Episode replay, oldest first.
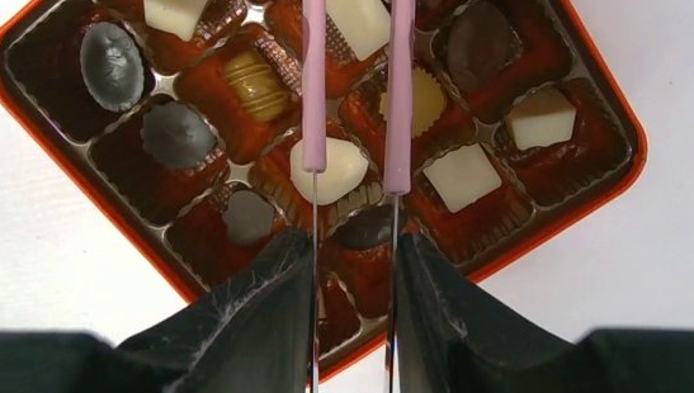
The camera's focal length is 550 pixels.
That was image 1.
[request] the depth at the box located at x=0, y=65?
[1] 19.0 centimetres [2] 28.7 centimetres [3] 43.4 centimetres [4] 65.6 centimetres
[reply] [1]
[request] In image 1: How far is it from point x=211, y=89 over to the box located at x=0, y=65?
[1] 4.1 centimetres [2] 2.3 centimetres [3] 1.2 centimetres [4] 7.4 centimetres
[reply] [4]
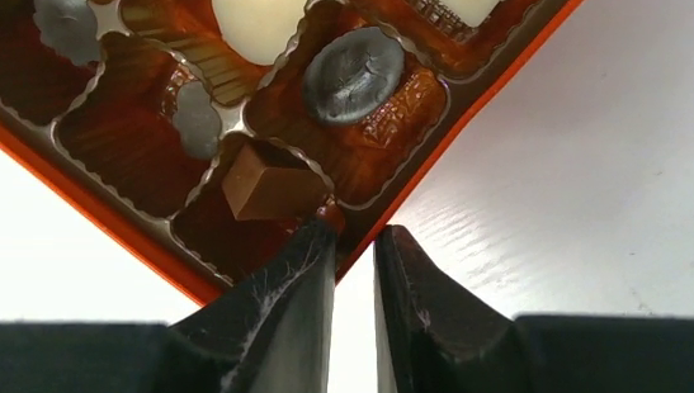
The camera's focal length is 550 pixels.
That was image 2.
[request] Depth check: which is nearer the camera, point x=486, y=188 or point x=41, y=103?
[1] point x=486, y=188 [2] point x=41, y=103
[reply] [2]
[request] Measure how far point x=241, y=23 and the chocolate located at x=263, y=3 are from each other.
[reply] 0.9 centimetres
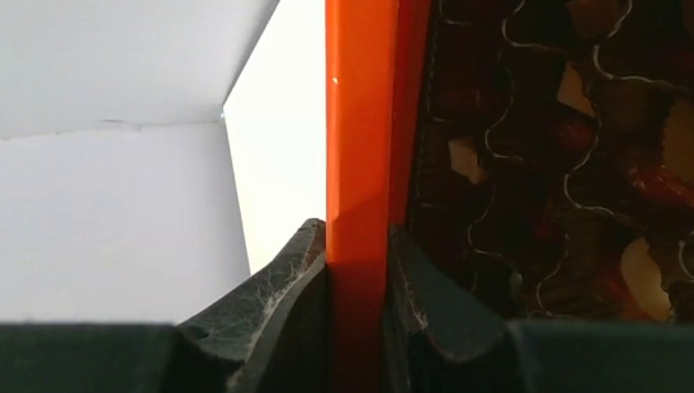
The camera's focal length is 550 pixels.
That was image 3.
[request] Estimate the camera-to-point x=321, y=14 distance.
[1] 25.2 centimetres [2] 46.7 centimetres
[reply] [2]
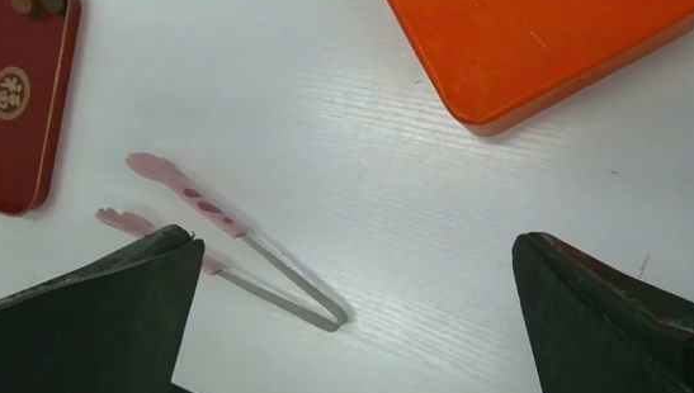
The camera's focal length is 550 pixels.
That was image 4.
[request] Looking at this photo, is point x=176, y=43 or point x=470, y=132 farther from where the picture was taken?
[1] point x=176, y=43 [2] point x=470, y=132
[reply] [1]
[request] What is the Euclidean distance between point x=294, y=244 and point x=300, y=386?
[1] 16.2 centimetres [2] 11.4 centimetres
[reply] [2]
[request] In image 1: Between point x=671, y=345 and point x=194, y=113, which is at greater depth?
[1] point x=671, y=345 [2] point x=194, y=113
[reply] [2]
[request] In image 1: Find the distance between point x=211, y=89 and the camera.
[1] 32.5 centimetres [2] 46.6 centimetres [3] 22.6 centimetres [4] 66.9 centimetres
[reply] [3]
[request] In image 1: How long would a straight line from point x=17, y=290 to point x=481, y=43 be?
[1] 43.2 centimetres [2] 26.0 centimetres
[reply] [2]
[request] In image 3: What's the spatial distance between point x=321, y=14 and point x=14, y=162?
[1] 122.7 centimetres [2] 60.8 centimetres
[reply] [2]
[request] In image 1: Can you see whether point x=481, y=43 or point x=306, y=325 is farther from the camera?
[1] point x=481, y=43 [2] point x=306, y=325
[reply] [1]
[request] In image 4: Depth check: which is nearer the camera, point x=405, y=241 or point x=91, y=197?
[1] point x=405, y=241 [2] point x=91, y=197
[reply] [1]
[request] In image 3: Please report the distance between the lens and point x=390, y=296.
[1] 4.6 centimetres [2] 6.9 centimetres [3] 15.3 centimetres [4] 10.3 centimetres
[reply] [4]
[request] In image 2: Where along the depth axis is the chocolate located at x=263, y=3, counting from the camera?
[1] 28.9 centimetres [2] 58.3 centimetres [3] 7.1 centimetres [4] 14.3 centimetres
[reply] [4]
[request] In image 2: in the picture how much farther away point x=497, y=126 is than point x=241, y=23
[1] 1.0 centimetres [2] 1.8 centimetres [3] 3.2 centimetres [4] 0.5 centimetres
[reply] [3]
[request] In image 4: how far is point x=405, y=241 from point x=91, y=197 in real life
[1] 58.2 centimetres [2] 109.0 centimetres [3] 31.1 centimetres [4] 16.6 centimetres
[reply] [3]
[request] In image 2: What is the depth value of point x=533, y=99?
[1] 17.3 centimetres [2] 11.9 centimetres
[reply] [1]
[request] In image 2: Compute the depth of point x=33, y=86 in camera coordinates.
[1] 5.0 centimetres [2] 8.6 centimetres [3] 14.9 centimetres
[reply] [3]
